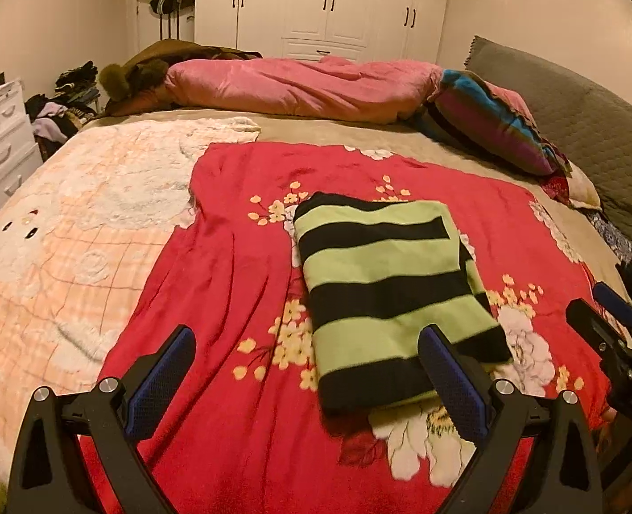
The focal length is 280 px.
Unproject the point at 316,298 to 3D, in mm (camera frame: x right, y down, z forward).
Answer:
(0, 38, 249)

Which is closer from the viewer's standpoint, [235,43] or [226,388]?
[226,388]

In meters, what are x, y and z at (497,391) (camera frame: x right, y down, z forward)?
(0.057, 0.042, 0.064)

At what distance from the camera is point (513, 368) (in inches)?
9.64

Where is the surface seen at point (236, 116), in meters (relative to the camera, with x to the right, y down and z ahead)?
(-0.235, -0.419, 0.718)

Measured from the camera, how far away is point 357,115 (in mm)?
758

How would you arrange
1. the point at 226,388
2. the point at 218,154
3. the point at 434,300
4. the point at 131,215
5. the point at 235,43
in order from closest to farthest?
1. the point at 226,388
2. the point at 434,300
3. the point at 131,215
4. the point at 218,154
5. the point at 235,43

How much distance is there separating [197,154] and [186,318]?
0.40 meters

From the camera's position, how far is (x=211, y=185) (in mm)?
386

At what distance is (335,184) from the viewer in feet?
1.54

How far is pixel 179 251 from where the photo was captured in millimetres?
308

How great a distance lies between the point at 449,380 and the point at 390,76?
91.5cm

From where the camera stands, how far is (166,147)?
1.772 feet

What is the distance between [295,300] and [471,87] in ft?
2.48

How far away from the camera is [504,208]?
51.4 centimetres

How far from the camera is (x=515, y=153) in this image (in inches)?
26.46

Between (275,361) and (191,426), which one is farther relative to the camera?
(275,361)

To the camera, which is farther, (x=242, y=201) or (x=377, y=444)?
(x=242, y=201)

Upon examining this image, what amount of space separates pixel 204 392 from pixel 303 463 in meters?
0.10

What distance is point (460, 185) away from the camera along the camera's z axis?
0.55 metres

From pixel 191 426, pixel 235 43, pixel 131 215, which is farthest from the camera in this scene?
pixel 235 43

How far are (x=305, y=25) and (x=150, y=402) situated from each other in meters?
2.73

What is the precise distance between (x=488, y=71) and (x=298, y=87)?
62.08 inches
